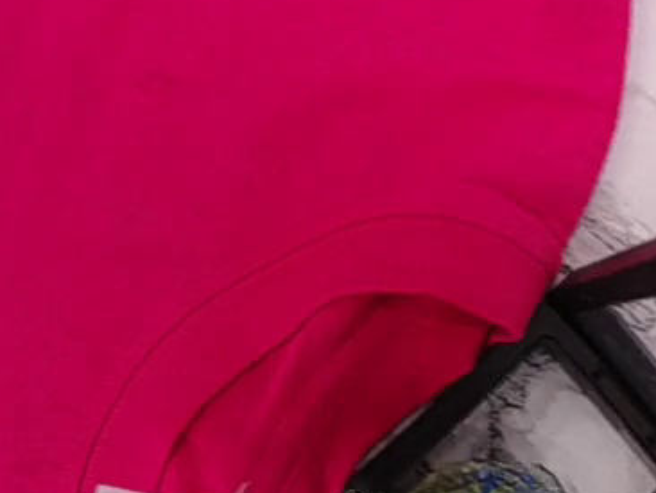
Operator: Which is closer to where the photo was taken from, the surface at (x=486, y=474) or the surface at (x=45, y=81)? Format: JSON
Robot: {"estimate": "surface at (x=486, y=474)"}
Operator: Looking at this photo, what's the depth of the surface at (x=289, y=291) in m? Format: JSON
Robot: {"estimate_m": 0.15}
Operator: How far is the surface at (x=339, y=305) from where the picture was taken in m? Format: JSON
Robot: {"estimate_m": 0.14}
Operator: Checking: how far is the surface at (x=33, y=70) from my camera right now in m? Format: JSON
Robot: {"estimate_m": 0.17}
Operator: how far is it the surface at (x=33, y=70) to the surface at (x=486, y=474)
Use m. Format: JSON
Robot: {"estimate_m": 0.17}
Operator: Is the surface at (x=147, y=138) at less than 0.3 m from the camera? Format: JSON
Robot: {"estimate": true}
Operator: The surface at (x=644, y=142) is how far from the camera in m? Format: JSON
Robot: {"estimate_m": 0.16}
